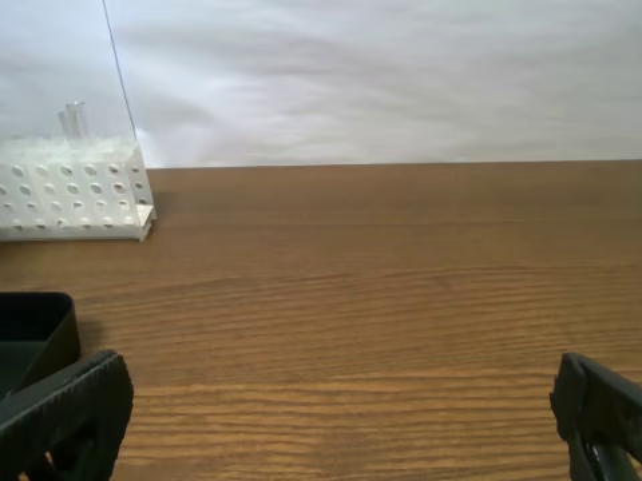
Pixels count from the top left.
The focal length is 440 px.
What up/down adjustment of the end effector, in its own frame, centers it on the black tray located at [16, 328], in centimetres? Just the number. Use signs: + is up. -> -14.0
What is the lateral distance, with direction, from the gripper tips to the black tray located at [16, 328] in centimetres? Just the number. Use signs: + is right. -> -25.1
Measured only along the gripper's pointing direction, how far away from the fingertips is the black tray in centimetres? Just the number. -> 18.4
